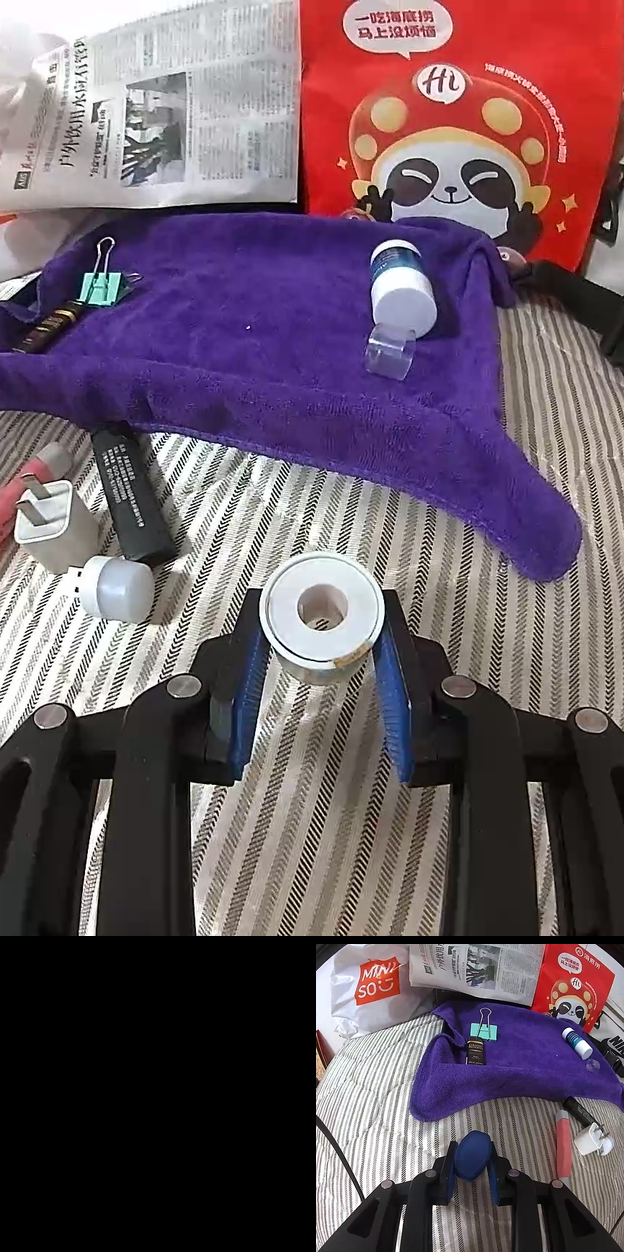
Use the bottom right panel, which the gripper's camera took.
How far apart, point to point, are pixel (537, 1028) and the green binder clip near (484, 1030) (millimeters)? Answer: 149
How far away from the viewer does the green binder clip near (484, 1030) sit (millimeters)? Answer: 213
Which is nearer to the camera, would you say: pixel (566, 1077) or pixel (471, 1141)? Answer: pixel (471, 1141)
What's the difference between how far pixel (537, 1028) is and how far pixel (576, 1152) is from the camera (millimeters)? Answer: 145
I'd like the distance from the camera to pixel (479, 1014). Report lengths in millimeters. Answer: 257
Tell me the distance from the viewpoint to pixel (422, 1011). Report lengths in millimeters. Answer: 270
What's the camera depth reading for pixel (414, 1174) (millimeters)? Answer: 109
